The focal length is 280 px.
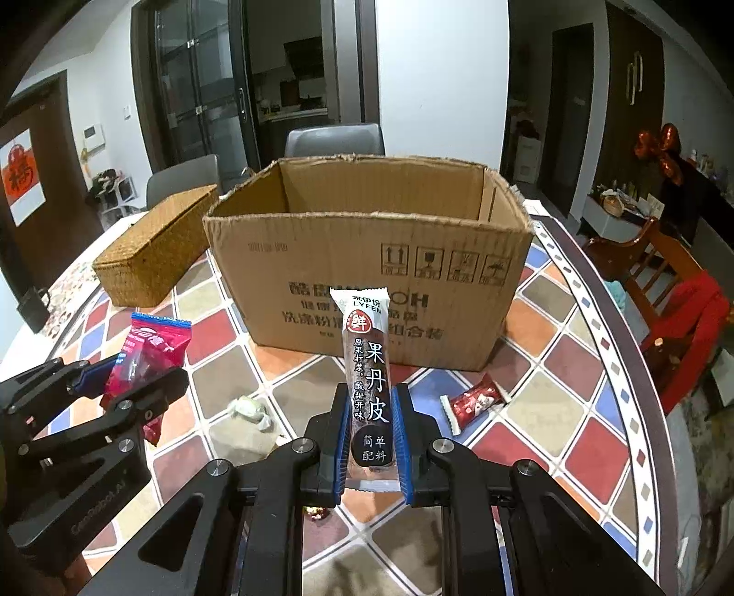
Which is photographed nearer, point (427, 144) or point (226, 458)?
point (226, 458)

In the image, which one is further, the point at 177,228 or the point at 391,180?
the point at 177,228

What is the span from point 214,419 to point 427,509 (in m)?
0.200

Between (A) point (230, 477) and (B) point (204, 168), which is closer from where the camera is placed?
(A) point (230, 477)

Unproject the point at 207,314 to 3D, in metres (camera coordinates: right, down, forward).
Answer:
(-0.213, -0.002, 0.324)

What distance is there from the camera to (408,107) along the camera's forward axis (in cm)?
102.7

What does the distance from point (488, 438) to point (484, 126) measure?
1354 millimetres

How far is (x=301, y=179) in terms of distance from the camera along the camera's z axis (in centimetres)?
28.4

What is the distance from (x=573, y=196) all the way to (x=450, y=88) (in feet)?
6.275

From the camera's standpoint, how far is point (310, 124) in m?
2.749

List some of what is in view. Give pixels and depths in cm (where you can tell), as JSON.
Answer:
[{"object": "red-draped wooden chair", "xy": [679, 297]}, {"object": "red wrapped candy", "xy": [473, 398], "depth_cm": 21.3}, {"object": "open cardboard box", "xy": [367, 257], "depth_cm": 17.6}, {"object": "long dark fruit-leather bar", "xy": [369, 376], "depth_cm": 11.8}]

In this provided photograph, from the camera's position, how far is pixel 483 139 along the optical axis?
3.530ft

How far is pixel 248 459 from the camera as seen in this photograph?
0.648 ft

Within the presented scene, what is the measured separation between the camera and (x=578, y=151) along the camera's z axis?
178.0 cm

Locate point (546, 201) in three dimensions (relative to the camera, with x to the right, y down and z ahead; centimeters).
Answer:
(189.4, -123.8, 246.0)

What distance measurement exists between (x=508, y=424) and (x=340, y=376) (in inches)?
6.22

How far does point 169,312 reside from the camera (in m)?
0.329

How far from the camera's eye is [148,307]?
1.120 feet
